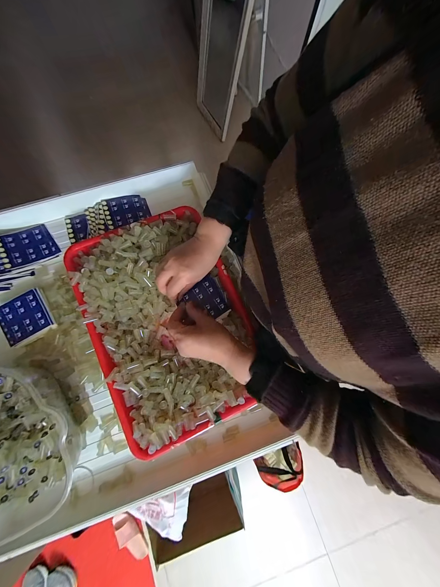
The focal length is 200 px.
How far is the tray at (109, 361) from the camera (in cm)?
36.7
